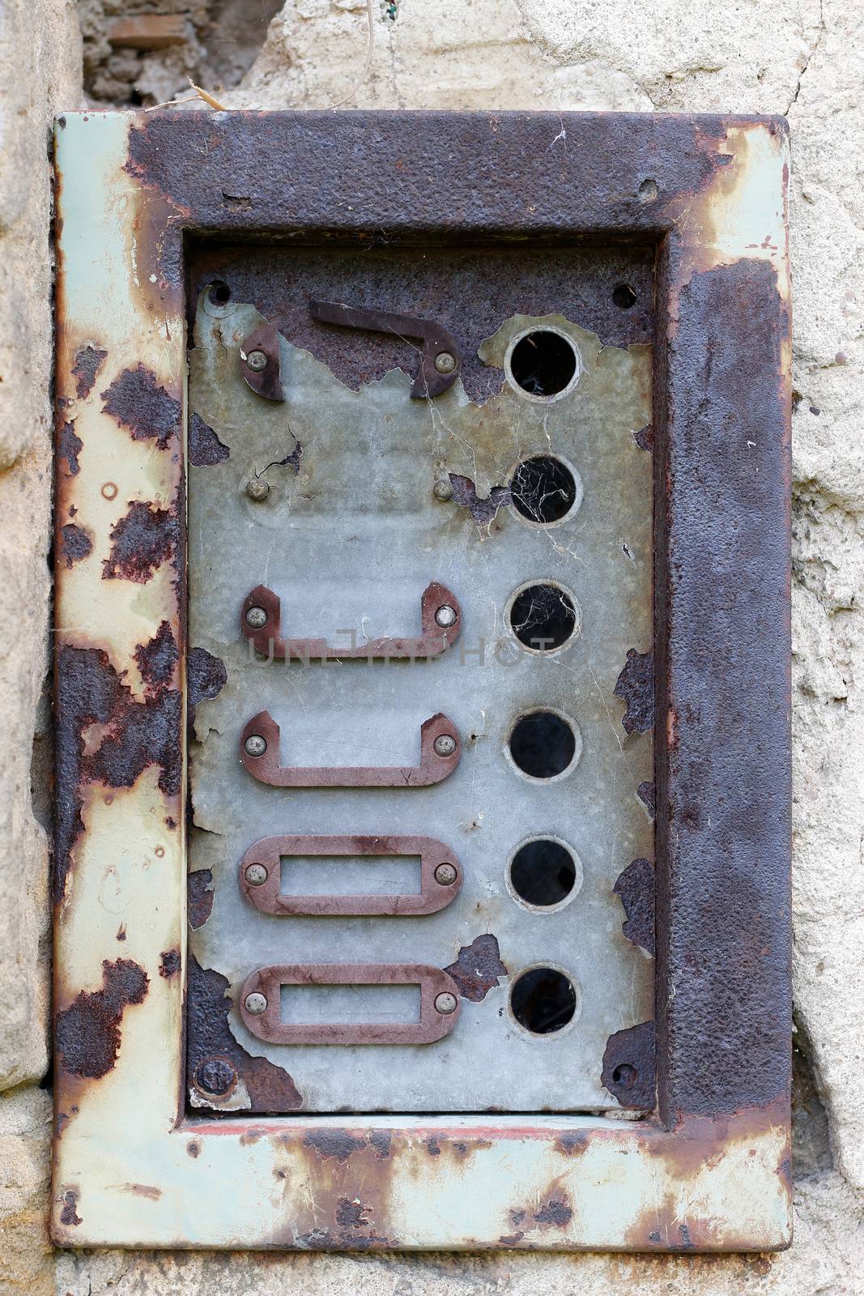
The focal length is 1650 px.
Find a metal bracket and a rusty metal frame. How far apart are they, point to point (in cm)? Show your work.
Metal bracket: at (360, 1030), depth ~ 44.8 cm
Rusty metal frame: at (699, 687), depth ~ 43.7 cm
Gap in the image plane ~ 13.0 cm
Depth gap = 44.8 - 43.7 = 1.1 cm
Total distance = sqrt(gap in the image plane**2 + depth gap**2) = sqrt(13.0**2 + 1.1**2) = 13.0 cm
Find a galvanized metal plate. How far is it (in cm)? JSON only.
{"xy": [377, 710], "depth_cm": 45.5}
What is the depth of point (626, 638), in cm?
45.4
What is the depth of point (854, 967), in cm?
44.9
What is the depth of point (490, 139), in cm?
43.4
